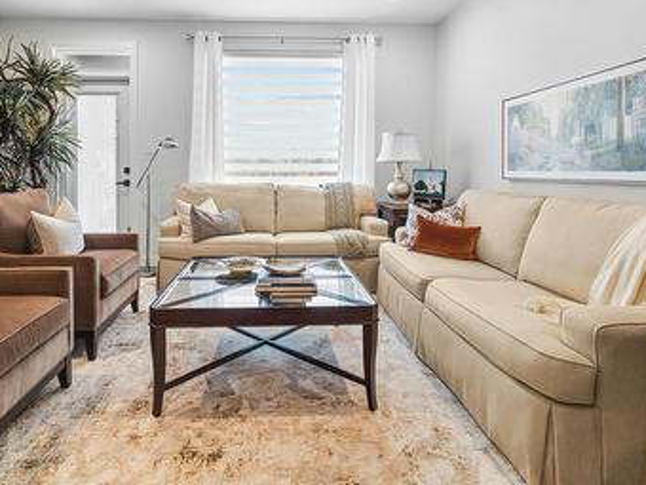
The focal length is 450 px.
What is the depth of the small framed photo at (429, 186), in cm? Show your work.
Edges: (411, 184), (447, 184)
Real span: about 33.0 cm
Span in pixels = 447 - 411 = 36 px
Distance = focal length * real span / span in pixels = 450 * 33.0 / 36 = 412.5 cm
